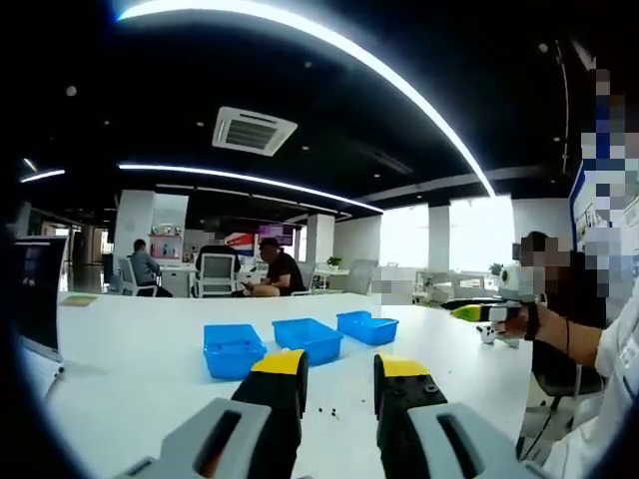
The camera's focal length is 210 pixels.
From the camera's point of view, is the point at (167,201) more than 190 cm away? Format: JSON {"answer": true}
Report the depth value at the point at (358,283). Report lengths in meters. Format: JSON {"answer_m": 1.856}
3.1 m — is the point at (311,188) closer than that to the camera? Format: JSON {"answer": false}
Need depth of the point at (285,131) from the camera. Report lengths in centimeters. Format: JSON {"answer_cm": 210.9}
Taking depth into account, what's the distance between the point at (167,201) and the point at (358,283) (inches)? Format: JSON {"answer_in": 148.9}
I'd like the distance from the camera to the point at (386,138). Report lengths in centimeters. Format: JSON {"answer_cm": 258.7}
